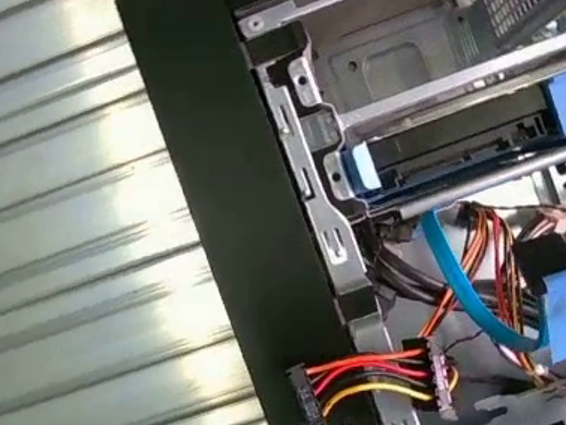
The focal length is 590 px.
**Question:** Is the point at (414, 147) nearer to the point the photo was taken from than the point at (165, 303)? Return JSON.
**Answer:** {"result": true}

**Question:** between the point at (14, 256) and the point at (307, 264) which is further from camera
Return JSON.
**Answer:** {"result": "point at (14, 256)"}

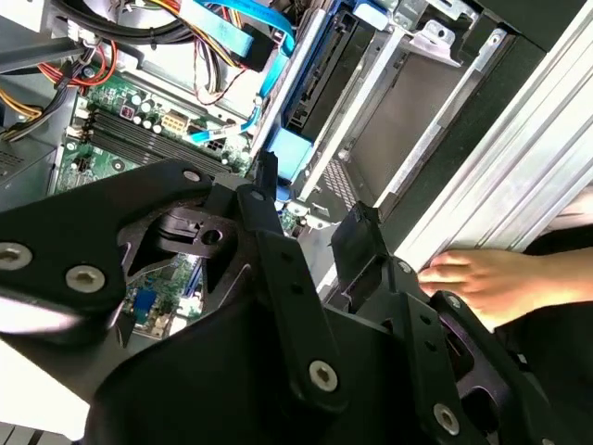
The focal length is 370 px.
**Question:** Is the point at (221, 311) nearer to the point the photo was taken from than the point at (79, 99)? Return JSON.
**Answer:** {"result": true}

**Question:** between the point at (417, 188) and the point at (122, 80) which is further from camera
Return JSON.
**Answer:** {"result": "point at (122, 80)"}

